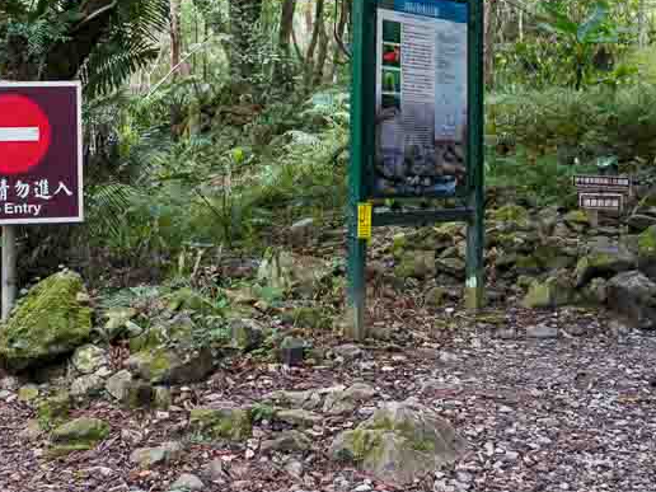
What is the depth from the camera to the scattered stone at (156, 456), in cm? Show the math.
Opposite edges: (130, 460), (182, 449)
Actual size across the line of sight ≈ 22.7 cm
Apparent size = √((182 − 130)² + (460 − 449)²) = 53 px
Focal length ≈ 890 px
Distance = focal length × actual size ÷ apparent size = 890 × 22.7 ÷ 53 = 381.2 cm
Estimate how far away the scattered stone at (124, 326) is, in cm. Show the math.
Opposite edges: (101, 329), (143, 330)
Actual size across the line of sight ≈ 24.2 cm
Apparent size = √((143 − 101)² + (330 − 329)²) = 42 px
Distance = focal length × actual size ÷ apparent size = 890 × 24.2 ÷ 42 = 512.8 cm
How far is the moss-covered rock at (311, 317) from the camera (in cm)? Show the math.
Opposite edges: (281, 315), (334, 318)
Actual size across the line of sight ≈ 32.4 cm
Apparent size = √((334 − 281)² + (318 − 315)²) = 53 px
Distance = focal length × actual size ÷ apparent size = 890 × 32.4 ÷ 53 = 544.1 cm
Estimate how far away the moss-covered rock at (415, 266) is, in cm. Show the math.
Opposite edges: (394, 268), (436, 268)
Actual size across the line of sight ≈ 29.8 cm
Apparent size = 436 − 394 = 42 px
Distance = focal length × actual size ÷ apparent size = 890 × 29.8 ÷ 42 = 631.5 cm
